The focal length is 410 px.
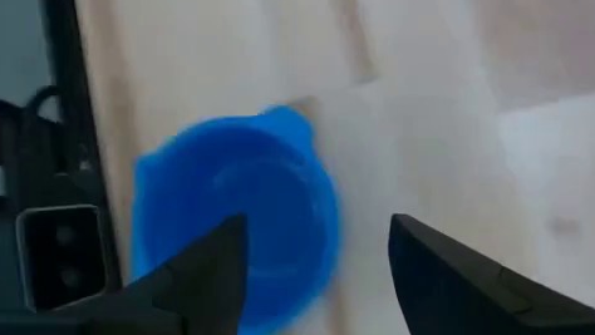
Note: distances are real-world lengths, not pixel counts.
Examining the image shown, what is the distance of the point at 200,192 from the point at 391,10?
0.385ft

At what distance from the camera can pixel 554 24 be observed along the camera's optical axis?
169 millimetres

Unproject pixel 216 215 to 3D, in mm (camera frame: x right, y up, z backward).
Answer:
(-35, -21, -175)

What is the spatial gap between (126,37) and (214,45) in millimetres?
52

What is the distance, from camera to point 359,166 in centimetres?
18.5

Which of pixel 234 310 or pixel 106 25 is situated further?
pixel 106 25

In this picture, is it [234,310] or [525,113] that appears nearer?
[234,310]

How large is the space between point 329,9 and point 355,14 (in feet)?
0.042

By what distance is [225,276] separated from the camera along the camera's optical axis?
0.077 metres

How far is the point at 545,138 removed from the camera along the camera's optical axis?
167mm

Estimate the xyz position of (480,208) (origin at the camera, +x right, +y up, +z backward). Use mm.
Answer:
(76, -17, -172)

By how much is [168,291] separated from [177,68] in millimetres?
163

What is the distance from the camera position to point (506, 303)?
0.063 metres

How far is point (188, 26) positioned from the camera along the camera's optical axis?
20.5 cm

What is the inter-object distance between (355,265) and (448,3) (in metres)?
0.122

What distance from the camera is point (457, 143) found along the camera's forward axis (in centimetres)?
17.5

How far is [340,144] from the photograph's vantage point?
18.7 centimetres

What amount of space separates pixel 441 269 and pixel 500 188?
0.109 meters

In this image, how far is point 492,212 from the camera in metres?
0.170

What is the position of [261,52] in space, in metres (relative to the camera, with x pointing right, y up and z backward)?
(-0.018, 0.056, -0.196)
